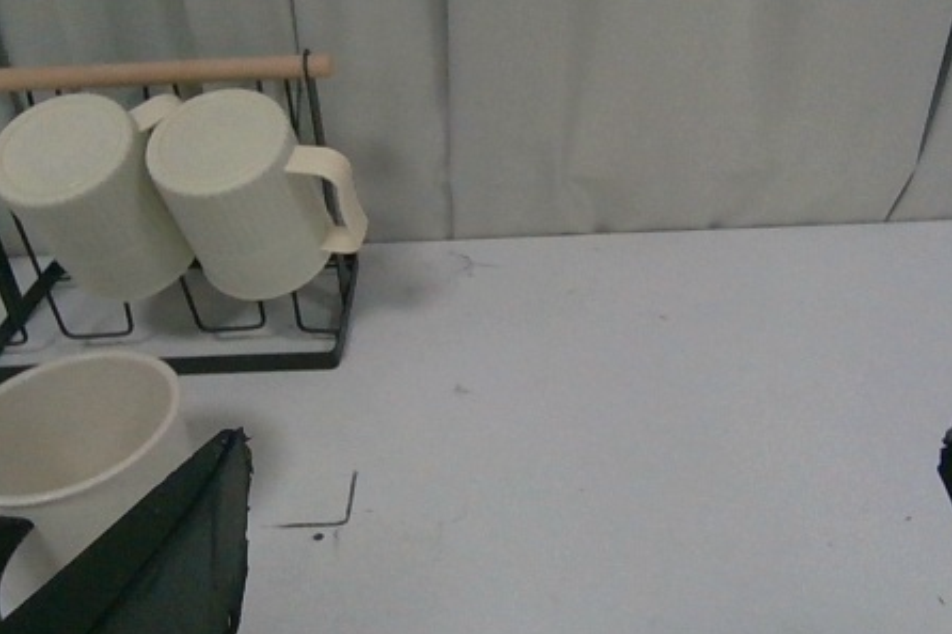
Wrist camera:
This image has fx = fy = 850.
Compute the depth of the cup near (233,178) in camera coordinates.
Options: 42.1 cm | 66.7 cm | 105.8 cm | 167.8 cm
42.1 cm
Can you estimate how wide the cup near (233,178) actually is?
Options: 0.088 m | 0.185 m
0.088 m
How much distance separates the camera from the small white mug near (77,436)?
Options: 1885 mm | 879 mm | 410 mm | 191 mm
410 mm
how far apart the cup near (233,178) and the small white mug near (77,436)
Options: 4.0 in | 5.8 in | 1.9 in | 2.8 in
5.8 in
